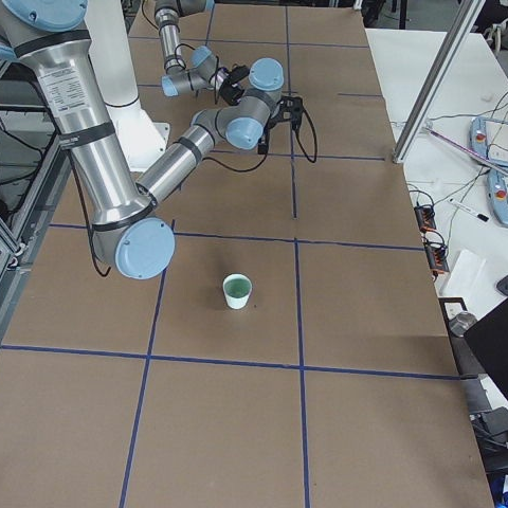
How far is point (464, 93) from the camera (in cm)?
187.0
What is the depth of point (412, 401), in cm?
95.8
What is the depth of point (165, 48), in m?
1.477
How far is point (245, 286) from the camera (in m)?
1.084
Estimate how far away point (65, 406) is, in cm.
95.4
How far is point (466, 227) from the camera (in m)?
1.404
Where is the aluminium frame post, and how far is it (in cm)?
(467, 18), 101.6 cm
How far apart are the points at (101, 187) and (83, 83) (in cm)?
16.6
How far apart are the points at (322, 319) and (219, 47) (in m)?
1.475
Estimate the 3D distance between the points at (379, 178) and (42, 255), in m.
1.164
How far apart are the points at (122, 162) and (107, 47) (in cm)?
62.5
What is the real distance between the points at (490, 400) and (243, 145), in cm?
94.2
